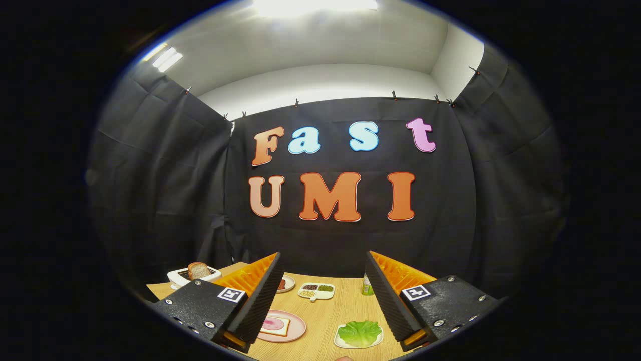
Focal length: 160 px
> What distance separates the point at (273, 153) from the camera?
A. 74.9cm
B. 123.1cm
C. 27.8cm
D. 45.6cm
B
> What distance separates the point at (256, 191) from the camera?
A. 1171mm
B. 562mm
A
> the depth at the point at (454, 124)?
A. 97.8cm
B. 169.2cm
A
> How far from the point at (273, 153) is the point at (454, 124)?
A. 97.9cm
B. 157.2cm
B
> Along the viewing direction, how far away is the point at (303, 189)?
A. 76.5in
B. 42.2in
B
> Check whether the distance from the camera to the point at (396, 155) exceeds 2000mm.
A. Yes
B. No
B
